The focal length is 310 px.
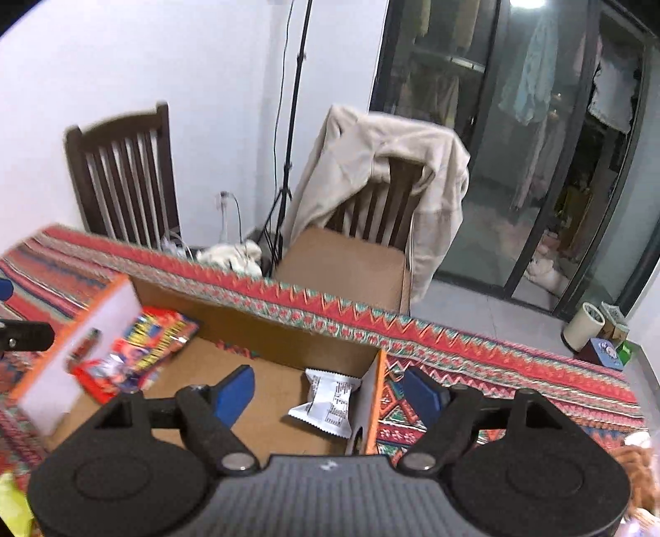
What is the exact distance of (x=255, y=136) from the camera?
5.225ft

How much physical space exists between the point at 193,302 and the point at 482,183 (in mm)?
1999

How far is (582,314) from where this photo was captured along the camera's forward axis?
1.421m

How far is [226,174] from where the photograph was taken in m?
1.427

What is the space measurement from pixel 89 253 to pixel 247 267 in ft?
1.700

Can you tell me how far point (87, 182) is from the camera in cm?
59.8

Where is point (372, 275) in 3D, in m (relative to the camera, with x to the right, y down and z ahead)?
(0.129, 0.021, 0.928)

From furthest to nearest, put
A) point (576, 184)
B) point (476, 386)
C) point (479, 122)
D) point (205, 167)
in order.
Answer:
point (576, 184) → point (479, 122) → point (205, 167) → point (476, 386)

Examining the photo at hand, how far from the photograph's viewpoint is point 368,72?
1.341 metres

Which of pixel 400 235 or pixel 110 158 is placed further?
pixel 400 235

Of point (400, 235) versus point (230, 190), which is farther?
point (230, 190)

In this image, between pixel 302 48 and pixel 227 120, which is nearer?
pixel 302 48

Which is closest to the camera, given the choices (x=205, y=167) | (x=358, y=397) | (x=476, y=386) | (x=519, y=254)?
(x=358, y=397)

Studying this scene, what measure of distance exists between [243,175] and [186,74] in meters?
0.743

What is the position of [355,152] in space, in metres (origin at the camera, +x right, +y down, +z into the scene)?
(0.080, -0.374, 0.941)

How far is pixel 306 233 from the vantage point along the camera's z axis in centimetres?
105.1

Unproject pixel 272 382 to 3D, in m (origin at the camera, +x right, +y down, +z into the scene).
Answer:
(-0.063, 0.123, 0.315)

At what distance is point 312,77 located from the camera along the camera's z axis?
53.70 inches

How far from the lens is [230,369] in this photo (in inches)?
12.64

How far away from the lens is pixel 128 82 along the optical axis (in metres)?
0.651

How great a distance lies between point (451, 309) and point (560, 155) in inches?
46.06

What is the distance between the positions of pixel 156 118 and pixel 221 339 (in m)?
0.858

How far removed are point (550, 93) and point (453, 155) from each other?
1519 millimetres
